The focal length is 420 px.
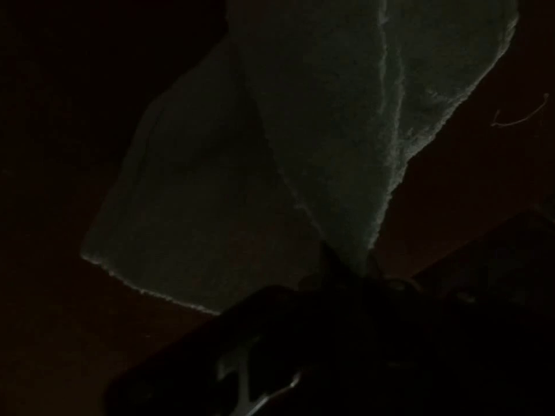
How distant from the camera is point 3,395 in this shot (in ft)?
0.888

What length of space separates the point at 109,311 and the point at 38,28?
169mm

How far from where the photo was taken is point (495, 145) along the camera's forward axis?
33.1 cm

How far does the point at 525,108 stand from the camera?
1.055 feet

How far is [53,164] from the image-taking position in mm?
208

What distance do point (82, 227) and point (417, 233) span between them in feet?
0.824

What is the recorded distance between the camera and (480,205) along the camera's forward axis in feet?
1.196

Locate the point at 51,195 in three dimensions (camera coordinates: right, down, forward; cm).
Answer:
(-11.6, -0.6, 21.5)

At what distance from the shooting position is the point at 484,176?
345 millimetres

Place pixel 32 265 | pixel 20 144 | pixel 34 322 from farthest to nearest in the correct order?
pixel 34 322 > pixel 32 265 > pixel 20 144

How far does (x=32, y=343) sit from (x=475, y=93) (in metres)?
0.331

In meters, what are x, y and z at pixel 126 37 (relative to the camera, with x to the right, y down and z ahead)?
(-0.069, -0.077, 0.192)

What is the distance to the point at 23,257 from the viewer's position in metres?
0.227

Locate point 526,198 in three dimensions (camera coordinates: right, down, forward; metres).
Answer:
(0.222, -0.008, 0.385)

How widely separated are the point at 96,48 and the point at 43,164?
0.063 meters

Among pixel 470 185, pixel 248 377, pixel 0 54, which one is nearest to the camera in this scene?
pixel 248 377

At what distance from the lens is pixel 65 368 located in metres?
0.279

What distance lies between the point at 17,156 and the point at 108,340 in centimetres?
14.0

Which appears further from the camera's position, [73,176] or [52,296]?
[52,296]

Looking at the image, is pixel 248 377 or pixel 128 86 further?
pixel 128 86

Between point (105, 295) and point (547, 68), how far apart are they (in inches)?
13.40

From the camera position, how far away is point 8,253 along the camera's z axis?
0.729ft

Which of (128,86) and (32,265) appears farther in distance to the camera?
(32,265)
